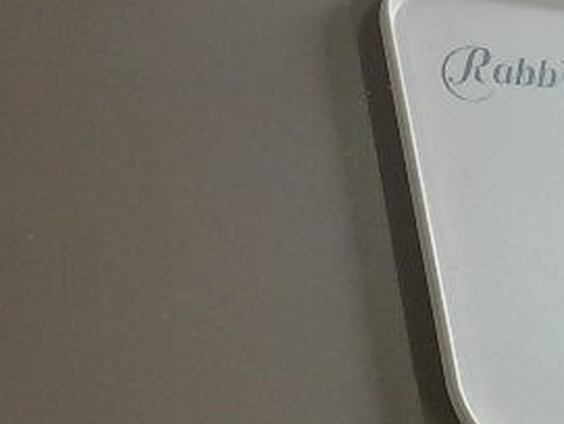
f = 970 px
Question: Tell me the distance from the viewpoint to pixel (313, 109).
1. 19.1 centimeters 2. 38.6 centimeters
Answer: 2

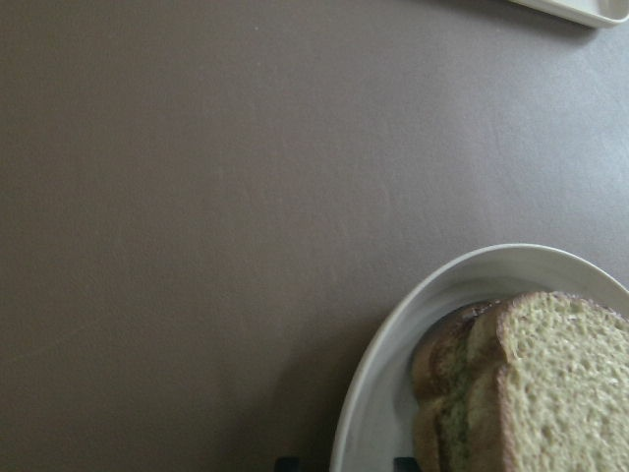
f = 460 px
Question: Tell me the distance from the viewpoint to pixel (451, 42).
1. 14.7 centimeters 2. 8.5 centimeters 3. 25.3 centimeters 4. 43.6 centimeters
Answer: 3

